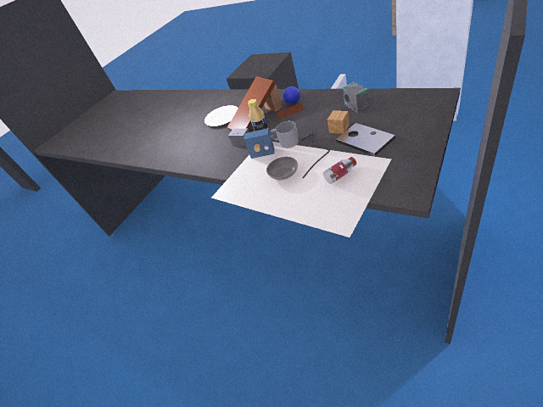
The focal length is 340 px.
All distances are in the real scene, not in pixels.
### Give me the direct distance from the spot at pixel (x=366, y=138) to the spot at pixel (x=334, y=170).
21.0 centimetres

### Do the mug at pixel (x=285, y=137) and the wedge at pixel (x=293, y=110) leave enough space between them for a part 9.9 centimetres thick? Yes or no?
yes

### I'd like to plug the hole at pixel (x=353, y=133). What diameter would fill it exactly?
3.6 centimetres

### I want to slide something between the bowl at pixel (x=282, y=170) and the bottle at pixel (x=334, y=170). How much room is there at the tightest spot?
9.1 centimetres

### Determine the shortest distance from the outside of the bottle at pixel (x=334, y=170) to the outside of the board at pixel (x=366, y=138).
7.1 centimetres

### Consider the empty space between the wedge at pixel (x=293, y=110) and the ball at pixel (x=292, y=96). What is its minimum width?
2.4 centimetres

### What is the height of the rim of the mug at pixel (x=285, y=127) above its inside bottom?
6.6 centimetres

